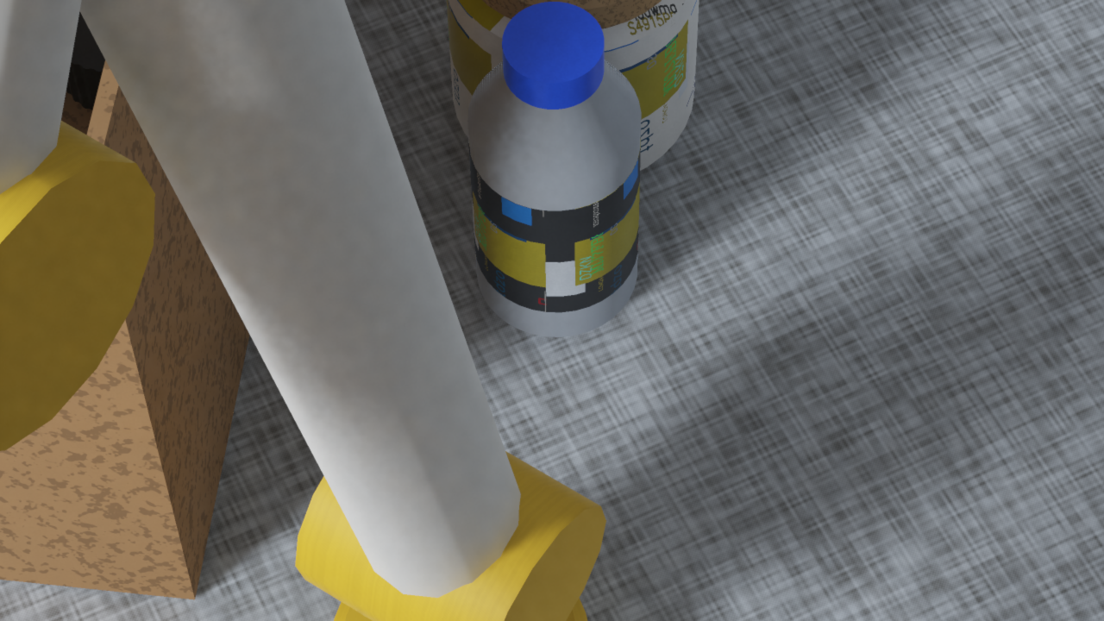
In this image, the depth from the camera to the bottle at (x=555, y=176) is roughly 0.88 m.
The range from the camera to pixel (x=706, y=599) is 0.90 m.
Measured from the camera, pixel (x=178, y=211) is 0.82 m away.
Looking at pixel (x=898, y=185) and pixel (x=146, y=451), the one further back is pixel (x=898, y=185).
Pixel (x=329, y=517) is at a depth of 0.79 m.
